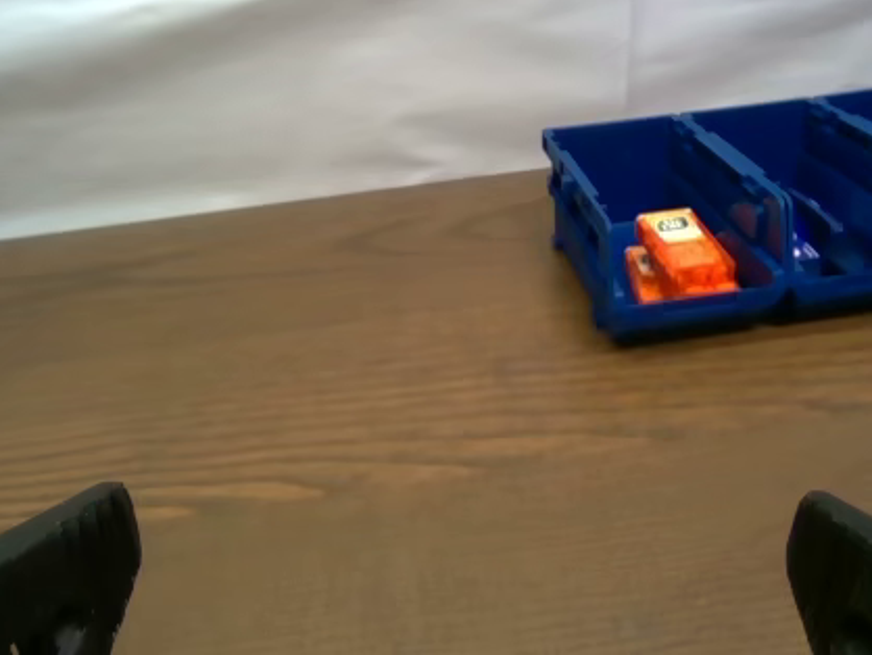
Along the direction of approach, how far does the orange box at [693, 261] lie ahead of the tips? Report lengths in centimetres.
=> 28.5 centimetres
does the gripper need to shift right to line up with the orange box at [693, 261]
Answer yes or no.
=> Yes
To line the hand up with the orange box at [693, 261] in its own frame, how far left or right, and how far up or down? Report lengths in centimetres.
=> Right by 12.0 centimetres and down by 8.7 centimetres
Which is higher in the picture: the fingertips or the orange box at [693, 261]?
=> The orange box at [693, 261]
